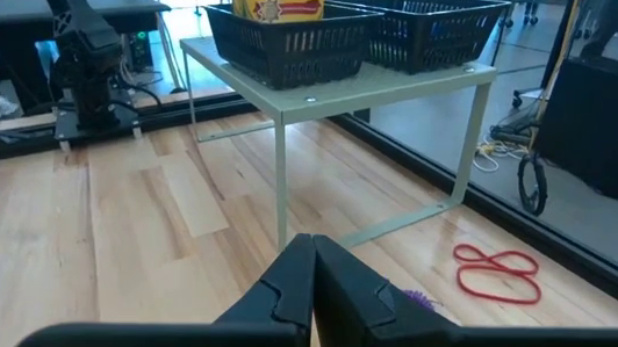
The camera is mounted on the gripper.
Measured point to point, the surface at x=407, y=204 and the surface at x=237, y=203 are 19.5 centimeters apart.
Measured point to point, the surface at x=110, y=208 and the surface at x=22, y=85 are 72.7 centimeters apart.
The Euclidean distance from the surface at x=544, y=122 to the surface at x=415, y=283 measures 231.2 centimeters.
From the viewpoint of this photo, the surface at x=237, y=203 is 43.3 centimeters away.
In the depth comparison of the surface at x=22, y=85 and the surface at x=110, y=208, the closer one is the surface at x=110, y=208.
